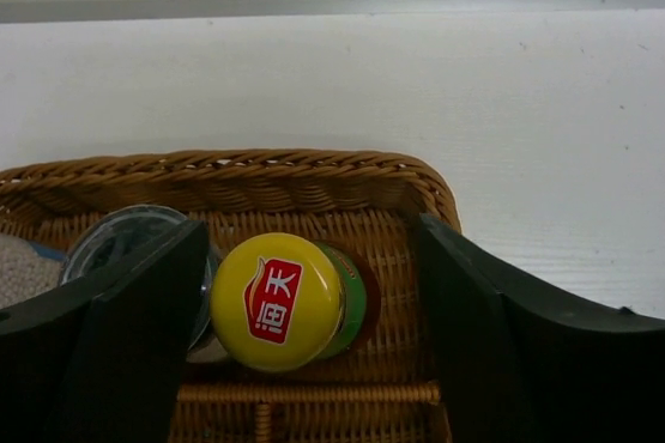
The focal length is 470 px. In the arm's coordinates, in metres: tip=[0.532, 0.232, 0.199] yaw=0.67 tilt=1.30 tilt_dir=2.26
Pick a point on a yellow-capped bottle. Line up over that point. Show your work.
Yellow-capped bottle: pixel (276, 301)
Spot straight below the gripper: (338, 304)
Error right in the image ≈ -0.005 m
Error up in the image ≈ -0.027 m
Image right, in the arm's axes = (cos(yaw), sin(yaw)) = (cos(0.67), sin(0.67)) = (0.784, 0.621)
Image up, in the arm's axes = (-sin(yaw), cos(yaw)) = (-0.621, 0.784)
Move = error right × image right + error up × image up = -0.005 × (0.784, 0.621) + (-0.027) × (-0.621, 0.784) = (0.013, -0.024) m
New position = tip + move = (0.532, 0.232) + (0.013, -0.024) = (0.545, 0.208) m
Distance to move = √(0.013² + (-0.024)²) = 0.027 m
Already lined up (within 0.02 m)? 0.027 ≥ 0.02, so no
